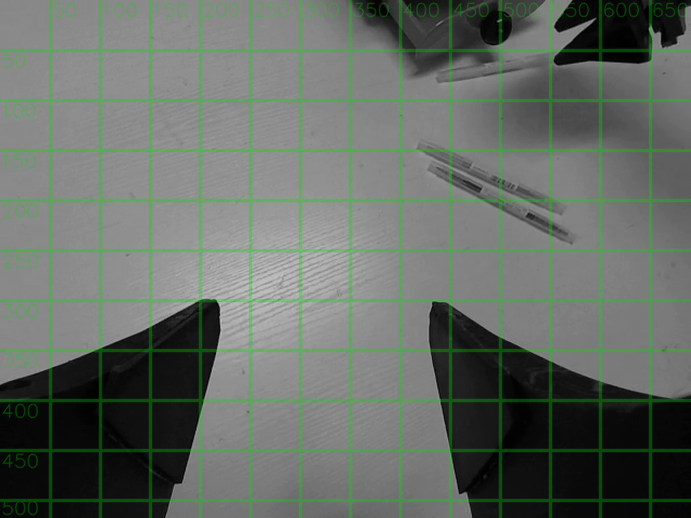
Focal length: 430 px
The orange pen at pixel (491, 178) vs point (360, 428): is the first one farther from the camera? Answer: Yes
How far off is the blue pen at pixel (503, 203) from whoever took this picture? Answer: About 392 millimeters
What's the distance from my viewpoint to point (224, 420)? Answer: About 315 millimeters
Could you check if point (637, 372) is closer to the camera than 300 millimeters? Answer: No
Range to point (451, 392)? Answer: About 118 millimeters
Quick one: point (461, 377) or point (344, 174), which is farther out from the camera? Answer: Point (344, 174)
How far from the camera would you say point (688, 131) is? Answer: About 459 millimeters
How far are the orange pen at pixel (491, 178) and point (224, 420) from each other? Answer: About 315 millimeters
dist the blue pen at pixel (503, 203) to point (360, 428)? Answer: About 238 millimeters
